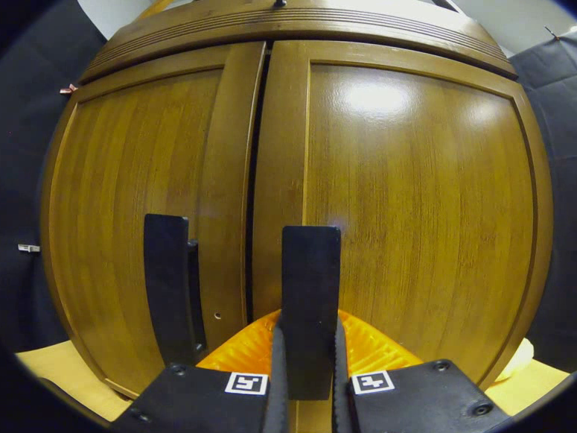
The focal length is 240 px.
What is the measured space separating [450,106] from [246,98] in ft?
0.556

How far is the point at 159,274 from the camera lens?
122 mm

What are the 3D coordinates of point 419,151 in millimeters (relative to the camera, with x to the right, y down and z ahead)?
(94, -52, 148)

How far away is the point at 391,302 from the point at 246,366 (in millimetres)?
113

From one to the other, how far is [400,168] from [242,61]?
0.548ft

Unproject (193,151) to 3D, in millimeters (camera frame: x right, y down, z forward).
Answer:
(-73, -54, 165)

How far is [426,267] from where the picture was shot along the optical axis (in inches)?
5.77

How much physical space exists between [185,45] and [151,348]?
1.114 feet

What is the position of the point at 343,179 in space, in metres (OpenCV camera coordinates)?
(0.036, -0.027, 0.153)

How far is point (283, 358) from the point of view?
0.089 metres

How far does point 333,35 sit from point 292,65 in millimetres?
63

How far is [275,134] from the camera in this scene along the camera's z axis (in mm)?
157

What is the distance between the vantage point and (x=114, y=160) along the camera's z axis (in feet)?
0.559

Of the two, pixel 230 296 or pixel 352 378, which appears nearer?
pixel 352 378

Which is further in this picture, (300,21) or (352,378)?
(300,21)

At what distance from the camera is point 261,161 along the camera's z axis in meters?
0.158

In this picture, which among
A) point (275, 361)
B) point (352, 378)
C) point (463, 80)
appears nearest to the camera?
point (352, 378)

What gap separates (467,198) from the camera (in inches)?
5.65

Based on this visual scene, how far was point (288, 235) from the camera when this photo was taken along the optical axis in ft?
0.378

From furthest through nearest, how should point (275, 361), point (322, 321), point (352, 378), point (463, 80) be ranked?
point (463, 80) → point (322, 321) → point (275, 361) → point (352, 378)

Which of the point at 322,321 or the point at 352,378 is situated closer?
the point at 352,378

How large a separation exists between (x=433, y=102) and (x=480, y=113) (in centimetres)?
5.2

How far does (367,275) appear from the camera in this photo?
0.151 metres
